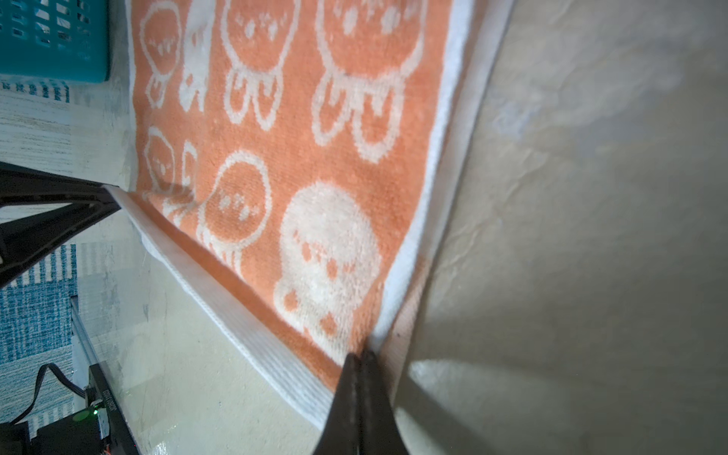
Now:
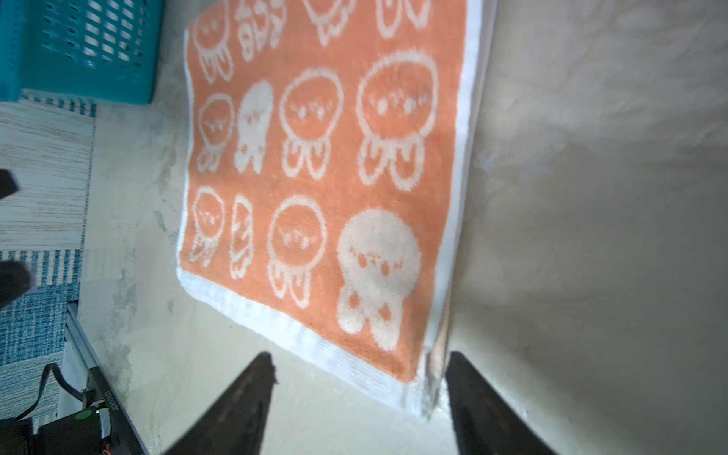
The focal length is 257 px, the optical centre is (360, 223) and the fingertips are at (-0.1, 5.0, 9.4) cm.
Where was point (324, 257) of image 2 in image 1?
[262, 236]
